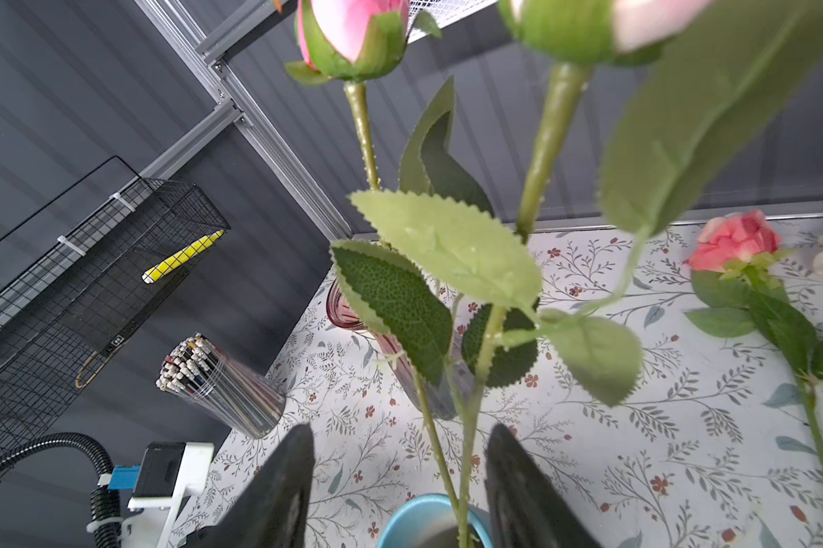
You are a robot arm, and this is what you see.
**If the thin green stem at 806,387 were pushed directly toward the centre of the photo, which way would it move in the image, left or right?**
left

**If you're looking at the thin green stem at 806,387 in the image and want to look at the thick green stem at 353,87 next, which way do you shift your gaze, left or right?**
left

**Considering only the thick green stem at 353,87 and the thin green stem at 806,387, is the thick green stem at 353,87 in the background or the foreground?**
the foreground

